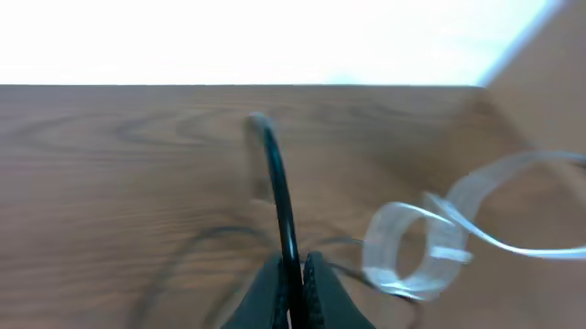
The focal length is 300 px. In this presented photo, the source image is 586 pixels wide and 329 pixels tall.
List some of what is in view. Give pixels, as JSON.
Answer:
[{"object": "black cable", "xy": [277, 191]}]

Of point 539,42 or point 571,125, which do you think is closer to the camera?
point 571,125

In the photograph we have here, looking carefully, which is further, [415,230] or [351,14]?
[351,14]

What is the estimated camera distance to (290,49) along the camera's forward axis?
1.749 ft

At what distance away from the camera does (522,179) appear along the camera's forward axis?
0.631 meters

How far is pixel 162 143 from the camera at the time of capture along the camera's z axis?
0.444 m

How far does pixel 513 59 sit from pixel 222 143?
0.777 metres

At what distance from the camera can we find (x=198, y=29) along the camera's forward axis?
0.454 metres

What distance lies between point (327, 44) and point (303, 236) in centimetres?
35.2

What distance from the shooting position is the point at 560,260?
51.9cm

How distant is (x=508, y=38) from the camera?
69.0 cm

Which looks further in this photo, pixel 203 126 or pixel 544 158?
pixel 544 158

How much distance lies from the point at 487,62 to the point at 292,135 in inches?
22.36

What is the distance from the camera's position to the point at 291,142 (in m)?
0.517

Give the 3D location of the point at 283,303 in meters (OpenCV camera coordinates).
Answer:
(-0.003, 0.035, 0.075)

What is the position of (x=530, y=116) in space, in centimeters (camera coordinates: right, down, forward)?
(59.4, -12.1, 74.2)

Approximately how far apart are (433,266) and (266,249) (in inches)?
10.02

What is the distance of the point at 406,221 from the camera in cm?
48.0
